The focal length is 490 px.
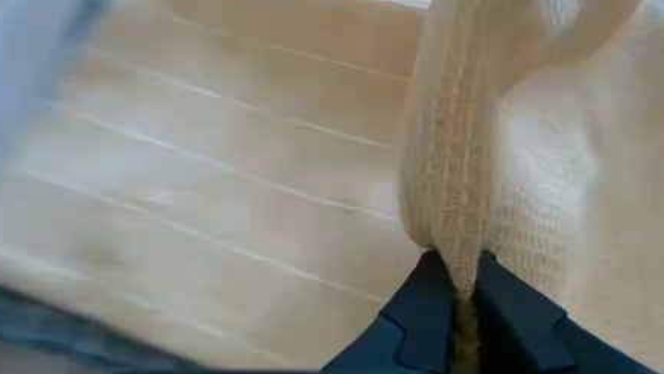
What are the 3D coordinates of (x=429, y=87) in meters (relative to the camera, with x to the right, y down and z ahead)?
(0.020, -0.021, 0.101)

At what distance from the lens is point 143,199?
21.7 cm

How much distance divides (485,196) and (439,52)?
0.032m

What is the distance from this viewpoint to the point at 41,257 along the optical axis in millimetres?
205

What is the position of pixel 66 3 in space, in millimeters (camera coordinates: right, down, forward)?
(-160, -112, 322)

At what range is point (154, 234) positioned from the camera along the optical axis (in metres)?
0.210

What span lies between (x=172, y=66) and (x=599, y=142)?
204 millimetres

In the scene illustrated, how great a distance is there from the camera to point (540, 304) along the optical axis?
0.073 metres

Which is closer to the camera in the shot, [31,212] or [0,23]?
[31,212]

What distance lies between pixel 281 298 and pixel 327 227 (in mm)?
35

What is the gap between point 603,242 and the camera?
0.629 ft

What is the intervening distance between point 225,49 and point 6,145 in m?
0.137

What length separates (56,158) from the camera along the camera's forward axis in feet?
0.738

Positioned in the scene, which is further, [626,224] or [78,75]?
[78,75]

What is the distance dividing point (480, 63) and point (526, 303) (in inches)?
2.04

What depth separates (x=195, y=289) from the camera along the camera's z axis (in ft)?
0.656

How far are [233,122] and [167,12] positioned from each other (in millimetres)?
70

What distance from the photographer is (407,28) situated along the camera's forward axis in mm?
227

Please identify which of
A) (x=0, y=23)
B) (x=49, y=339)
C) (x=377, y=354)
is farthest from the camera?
(x=0, y=23)

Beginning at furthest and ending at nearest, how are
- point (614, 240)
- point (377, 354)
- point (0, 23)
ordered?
point (0, 23)
point (614, 240)
point (377, 354)

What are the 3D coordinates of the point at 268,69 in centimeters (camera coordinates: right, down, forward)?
(-3.0, -5.7, 24.4)

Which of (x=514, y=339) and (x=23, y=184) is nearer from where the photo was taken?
(x=514, y=339)

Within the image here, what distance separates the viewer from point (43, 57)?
1.016 ft
